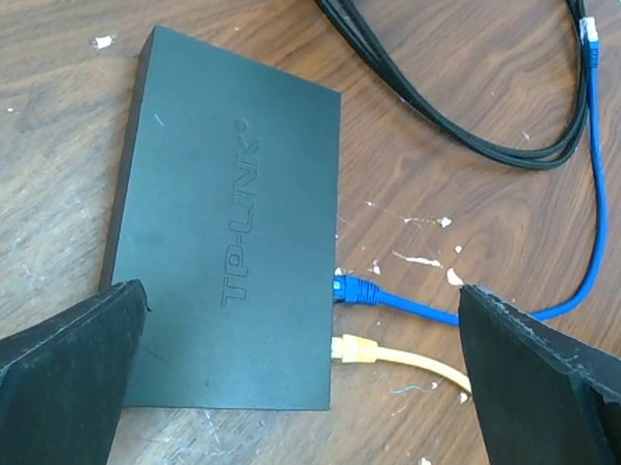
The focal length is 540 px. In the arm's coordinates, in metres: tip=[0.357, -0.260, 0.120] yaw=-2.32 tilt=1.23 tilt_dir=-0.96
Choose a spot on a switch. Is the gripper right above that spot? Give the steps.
Switch: at (232, 246)
Where the gripper would land: (200, 327)
Error right in the image ≈ 0.012 m
Error up in the image ≈ 0.034 m
Image right, in the arm's axes = (cos(yaw), sin(yaw)) = (cos(-2.32), sin(-2.32)) = (-0.681, -0.732)
Image up, in the arm's axes = (-sin(yaw), cos(yaw)) = (0.732, -0.681)
Move = error right × image right + error up × image up = 0.012 × (-0.681, -0.732) + 0.034 × (0.732, -0.681) = (0.017, -0.032) m
New position = tip + move = (0.357, -0.260) + (0.017, -0.032) = (0.374, -0.292) m
Distance to move = √(0.017² + (-0.032)²) = 0.036 m
Lined up (within 0.02 m)? 0.036 ≥ 0.02, so no
